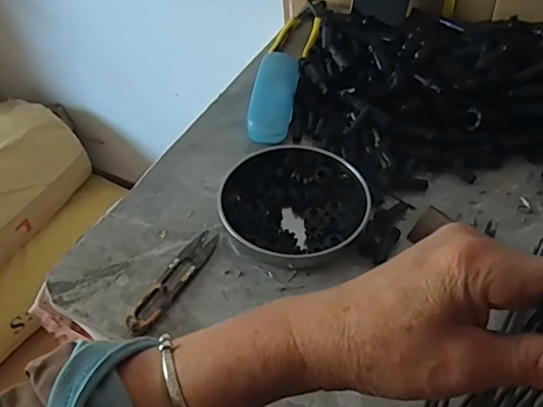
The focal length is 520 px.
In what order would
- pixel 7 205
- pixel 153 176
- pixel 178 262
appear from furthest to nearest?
1. pixel 7 205
2. pixel 153 176
3. pixel 178 262

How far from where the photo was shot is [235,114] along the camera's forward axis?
2.051ft

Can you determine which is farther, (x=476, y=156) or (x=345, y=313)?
(x=476, y=156)

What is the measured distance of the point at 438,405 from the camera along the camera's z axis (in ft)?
1.236

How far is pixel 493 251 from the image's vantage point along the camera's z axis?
20.5 centimetres

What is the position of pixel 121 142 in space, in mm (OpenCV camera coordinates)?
(-436, -178, 1509)

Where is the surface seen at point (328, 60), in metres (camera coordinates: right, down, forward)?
(0.074, -0.186, 0.675)

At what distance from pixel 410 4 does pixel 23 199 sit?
93.8 cm

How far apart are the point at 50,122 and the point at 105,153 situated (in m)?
0.198

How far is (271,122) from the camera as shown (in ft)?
1.917

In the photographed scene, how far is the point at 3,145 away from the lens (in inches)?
49.23

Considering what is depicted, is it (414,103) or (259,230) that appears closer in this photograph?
(259,230)

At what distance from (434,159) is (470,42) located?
8.08 inches

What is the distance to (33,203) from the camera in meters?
1.228

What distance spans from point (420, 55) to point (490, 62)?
0.081 metres

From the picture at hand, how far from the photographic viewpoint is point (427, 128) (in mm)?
572

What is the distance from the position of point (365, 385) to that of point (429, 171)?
37.6cm

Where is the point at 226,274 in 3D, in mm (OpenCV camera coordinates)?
(-41, 64, 467)

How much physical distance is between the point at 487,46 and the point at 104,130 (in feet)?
3.626

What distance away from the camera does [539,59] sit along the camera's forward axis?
60.3 centimetres

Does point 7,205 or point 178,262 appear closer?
point 178,262

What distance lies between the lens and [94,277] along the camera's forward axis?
462 millimetres

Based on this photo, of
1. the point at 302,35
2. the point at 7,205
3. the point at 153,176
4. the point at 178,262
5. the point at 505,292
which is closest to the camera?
the point at 505,292
